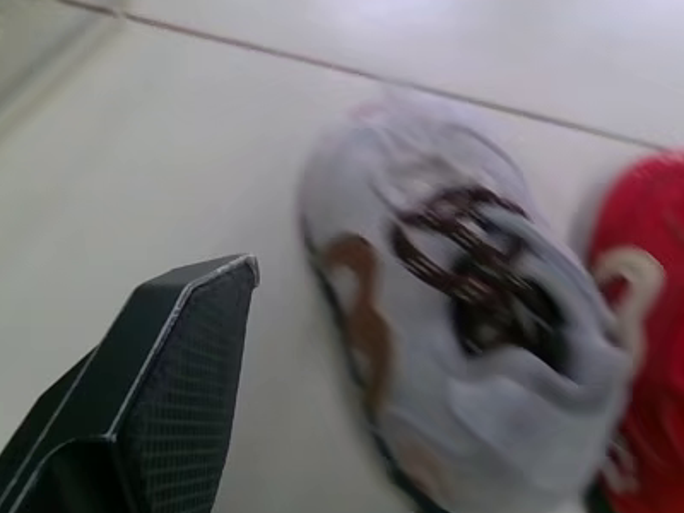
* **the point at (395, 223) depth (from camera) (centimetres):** 16.9
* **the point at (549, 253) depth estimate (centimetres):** 14.8
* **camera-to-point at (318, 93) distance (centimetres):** 26.9
